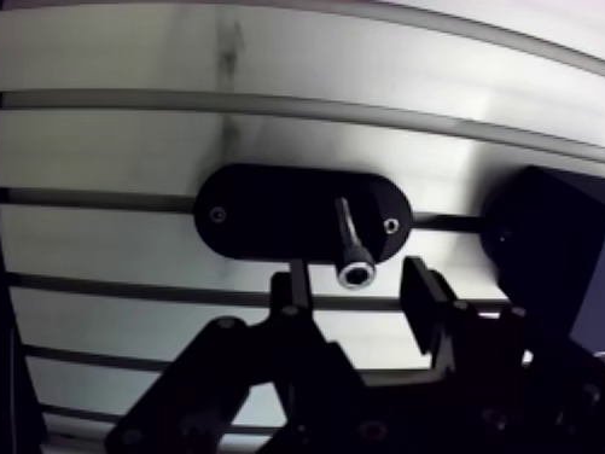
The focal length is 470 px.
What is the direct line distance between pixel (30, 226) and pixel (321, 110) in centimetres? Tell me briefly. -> 16.0 centimetres
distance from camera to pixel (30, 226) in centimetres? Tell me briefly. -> It's 21.2 centimetres away.
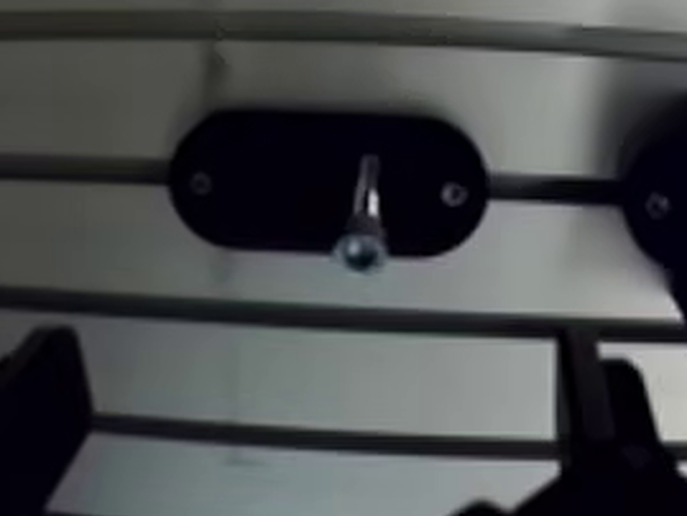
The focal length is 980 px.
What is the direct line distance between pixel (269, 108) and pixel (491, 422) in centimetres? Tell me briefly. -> 13.7 centimetres
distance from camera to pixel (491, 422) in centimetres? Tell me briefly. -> It's 34.9 centimetres away.
